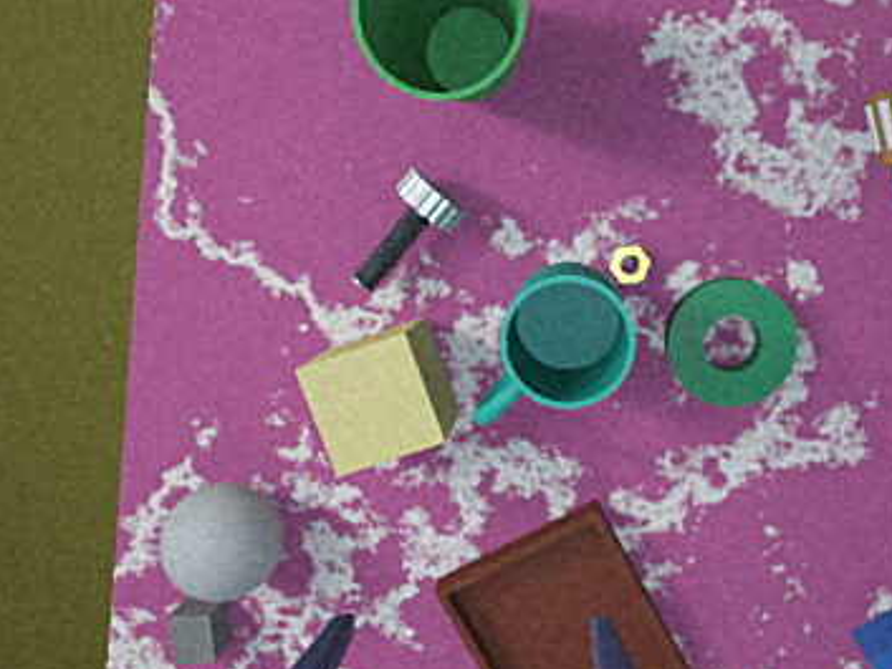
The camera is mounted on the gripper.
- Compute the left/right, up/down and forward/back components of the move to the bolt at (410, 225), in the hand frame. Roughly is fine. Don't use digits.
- left six centimetres, up five centimetres, forward thirty-four centimetres
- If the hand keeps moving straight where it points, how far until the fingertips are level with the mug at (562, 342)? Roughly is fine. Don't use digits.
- thirty-six centimetres
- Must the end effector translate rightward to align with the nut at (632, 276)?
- yes
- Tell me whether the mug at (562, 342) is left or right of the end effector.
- right
